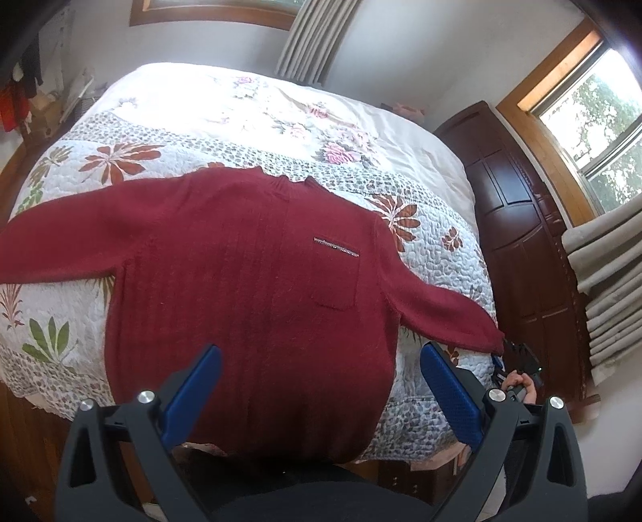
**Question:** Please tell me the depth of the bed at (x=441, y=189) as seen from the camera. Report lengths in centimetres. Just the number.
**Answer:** 93.4

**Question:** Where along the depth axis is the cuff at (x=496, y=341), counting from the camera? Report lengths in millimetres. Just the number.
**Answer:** 513

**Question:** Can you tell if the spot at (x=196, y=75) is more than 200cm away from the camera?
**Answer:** no

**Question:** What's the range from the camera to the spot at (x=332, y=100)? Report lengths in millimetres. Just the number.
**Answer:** 1039

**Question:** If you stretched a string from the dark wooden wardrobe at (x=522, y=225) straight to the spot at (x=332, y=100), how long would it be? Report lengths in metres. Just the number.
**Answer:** 1.100

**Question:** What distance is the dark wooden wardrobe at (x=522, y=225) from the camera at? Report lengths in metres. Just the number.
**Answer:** 0.824

